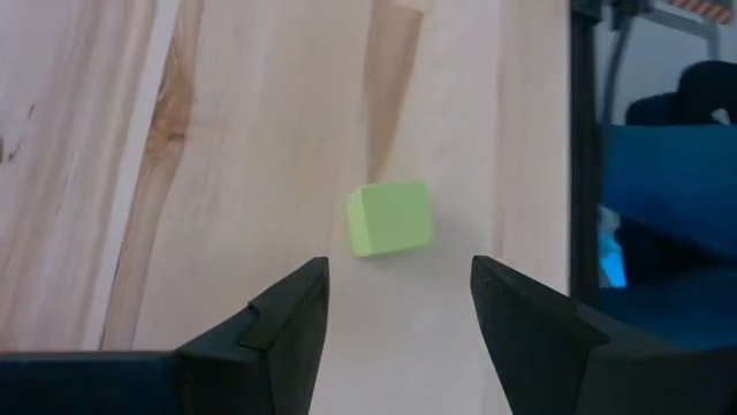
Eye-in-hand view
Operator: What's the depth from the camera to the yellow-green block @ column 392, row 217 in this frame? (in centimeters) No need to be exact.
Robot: About 16 cm.
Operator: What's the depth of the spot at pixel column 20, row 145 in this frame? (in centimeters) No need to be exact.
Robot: About 15 cm.
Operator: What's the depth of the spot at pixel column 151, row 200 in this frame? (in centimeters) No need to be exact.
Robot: About 16 cm.
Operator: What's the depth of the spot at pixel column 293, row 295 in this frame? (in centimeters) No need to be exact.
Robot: About 8 cm.
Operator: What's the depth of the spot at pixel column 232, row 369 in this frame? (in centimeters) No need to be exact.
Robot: About 5 cm.
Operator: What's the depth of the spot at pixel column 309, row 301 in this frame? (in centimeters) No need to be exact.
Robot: About 8 cm.
